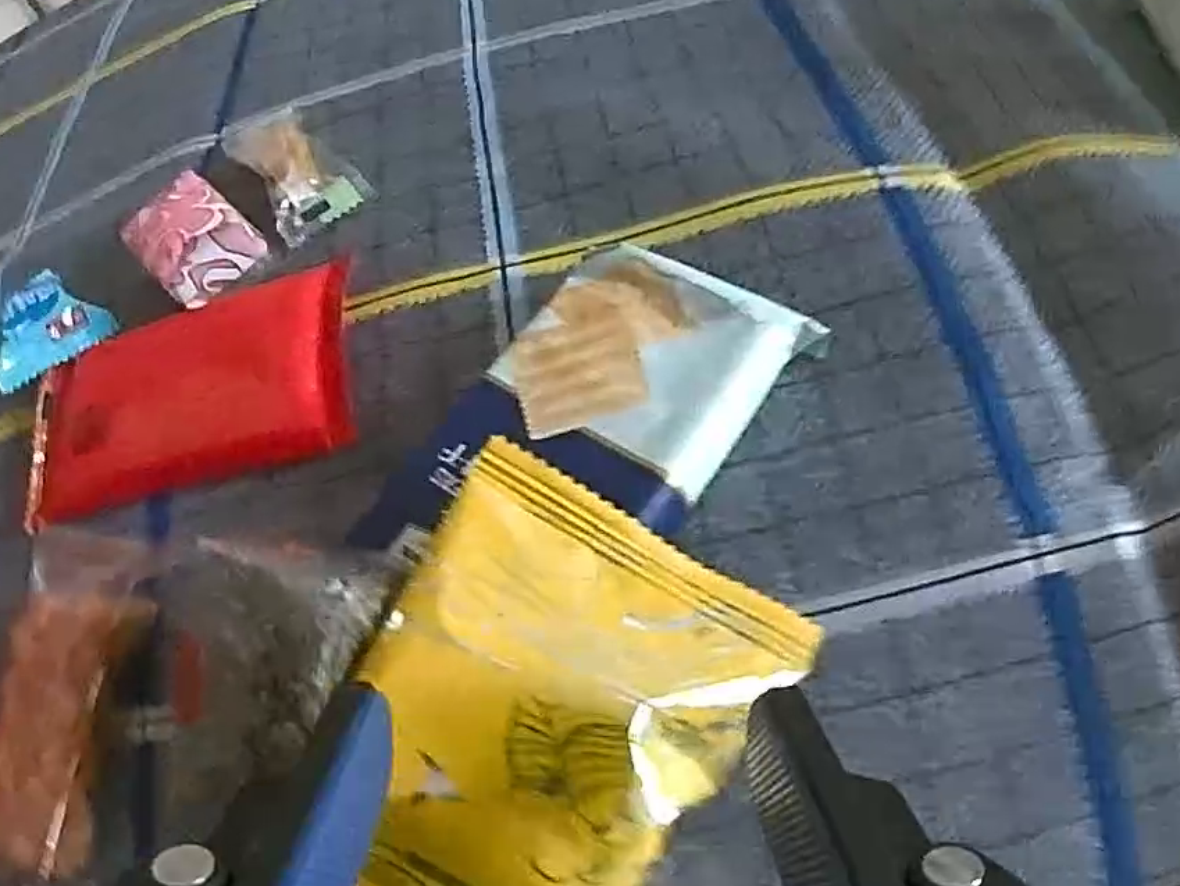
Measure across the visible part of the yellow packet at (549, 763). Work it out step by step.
Real span ≈ 6.0 cm
Edge pixels: (365, 656), (667, 832)
Span in pixels = sqrt((667 - 365)^2 + (832 - 656)^2) = 350 px
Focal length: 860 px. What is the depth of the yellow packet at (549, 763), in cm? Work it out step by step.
Distance from the camera = focal length * real span / span in pixels = 860 * 6.0 / 350 = 14.7 cm
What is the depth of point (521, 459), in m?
0.16
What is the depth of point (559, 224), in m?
0.23
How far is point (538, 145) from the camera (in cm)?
24.3
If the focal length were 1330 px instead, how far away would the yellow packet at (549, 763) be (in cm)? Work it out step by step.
Distance from the camera = focal length * real span / span in pixels = 1330 * 6.0 / 350 = 22.8 cm
